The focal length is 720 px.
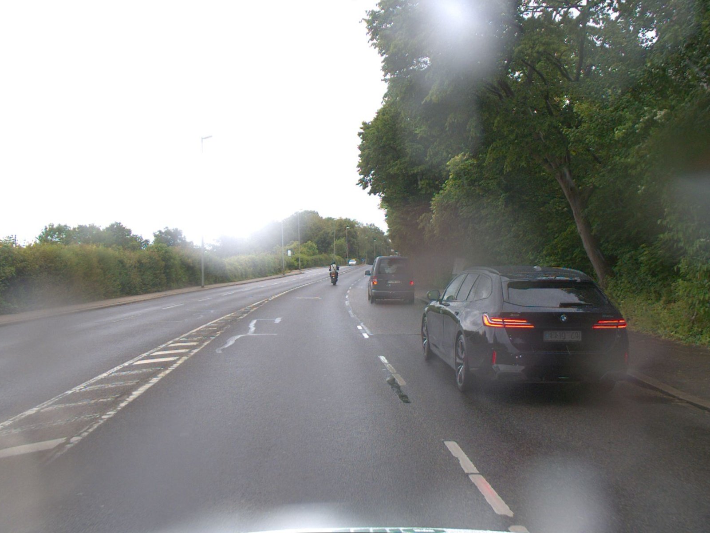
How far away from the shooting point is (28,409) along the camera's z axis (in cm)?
764

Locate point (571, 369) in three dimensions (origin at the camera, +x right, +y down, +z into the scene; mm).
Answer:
(2266, 1030, 7509)

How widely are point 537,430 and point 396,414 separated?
148cm

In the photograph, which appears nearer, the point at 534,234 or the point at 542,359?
the point at 542,359

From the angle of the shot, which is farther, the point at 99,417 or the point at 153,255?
the point at 153,255

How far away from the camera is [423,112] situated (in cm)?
1988

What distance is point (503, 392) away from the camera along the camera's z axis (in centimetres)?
752

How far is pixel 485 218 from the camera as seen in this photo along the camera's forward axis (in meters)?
27.2

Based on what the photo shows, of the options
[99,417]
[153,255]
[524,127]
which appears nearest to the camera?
[99,417]

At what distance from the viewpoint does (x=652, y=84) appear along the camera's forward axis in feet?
47.0

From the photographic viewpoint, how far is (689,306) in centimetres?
1311

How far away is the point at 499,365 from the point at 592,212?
1282 centimetres

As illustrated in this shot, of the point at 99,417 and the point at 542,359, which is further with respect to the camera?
the point at 542,359

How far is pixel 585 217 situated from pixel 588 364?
12.5m

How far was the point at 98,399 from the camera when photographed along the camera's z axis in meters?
7.96

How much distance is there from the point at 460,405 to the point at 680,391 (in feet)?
7.54

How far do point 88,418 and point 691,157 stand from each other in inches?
397

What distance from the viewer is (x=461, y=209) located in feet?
95.4

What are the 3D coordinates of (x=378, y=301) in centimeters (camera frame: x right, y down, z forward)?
(92, 129, 2765)

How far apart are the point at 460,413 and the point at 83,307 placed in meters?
23.0

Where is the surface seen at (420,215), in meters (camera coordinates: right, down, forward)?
(4.32, -3.22, 47.67)

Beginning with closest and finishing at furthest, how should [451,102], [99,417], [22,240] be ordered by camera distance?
1. [99,417]
2. [451,102]
3. [22,240]

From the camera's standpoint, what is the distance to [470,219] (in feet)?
95.5
